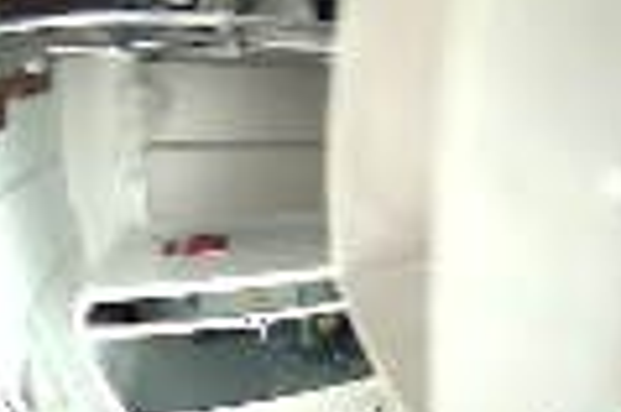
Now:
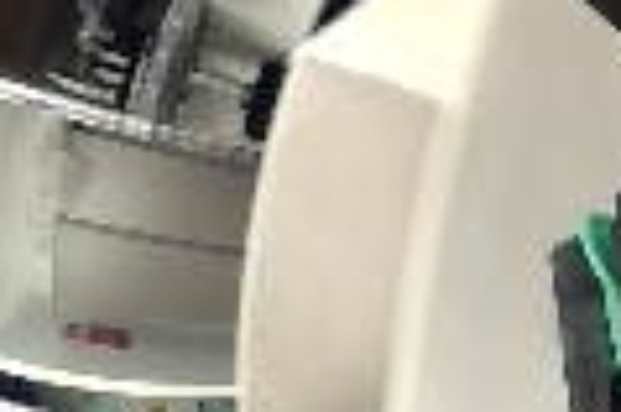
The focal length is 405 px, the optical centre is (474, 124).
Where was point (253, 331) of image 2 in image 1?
[344, 160]
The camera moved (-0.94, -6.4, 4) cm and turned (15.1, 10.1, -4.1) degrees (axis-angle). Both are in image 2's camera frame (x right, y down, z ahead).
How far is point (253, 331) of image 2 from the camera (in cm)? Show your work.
Match in image 1: (344, 160)
Lens distortion: too large to triangulate
Estimated depth ≈ 29.3 cm
